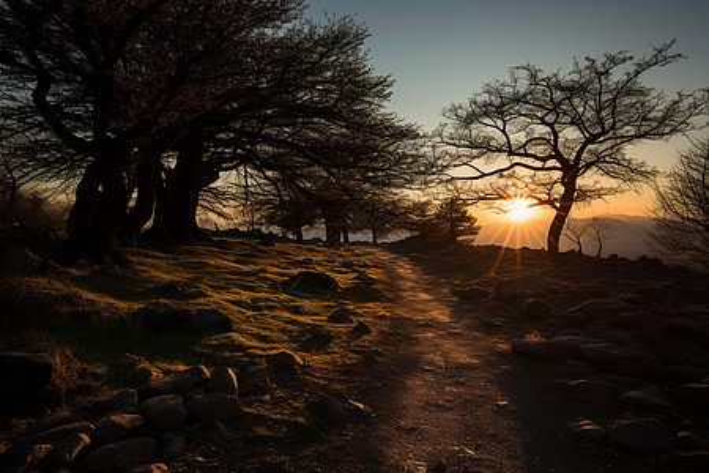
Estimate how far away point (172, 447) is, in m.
3.16
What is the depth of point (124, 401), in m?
3.59
